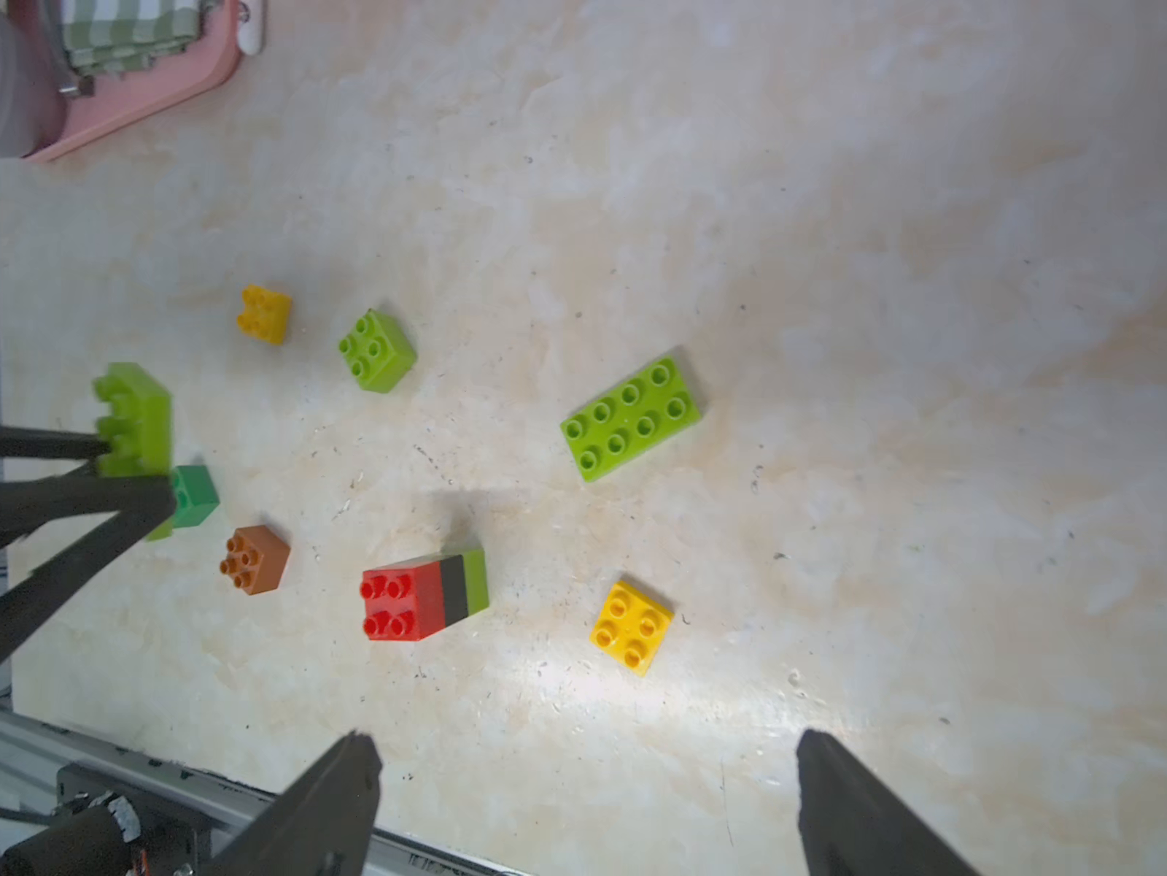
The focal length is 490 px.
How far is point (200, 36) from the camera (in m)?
0.343
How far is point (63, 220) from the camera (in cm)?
43.5
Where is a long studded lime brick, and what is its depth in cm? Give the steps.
Position in the image: (644, 409)
Endpoints: (571, 451), (685, 386)
Size in the image = sqrt((685 - 571)**2 + (451 - 386)**2) = 131 px
Real size ~ 6.3 cm
Depth = focal length * real size / size in the image = 490 * 6.3 / 131 = 23.6 cm
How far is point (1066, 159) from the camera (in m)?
0.178
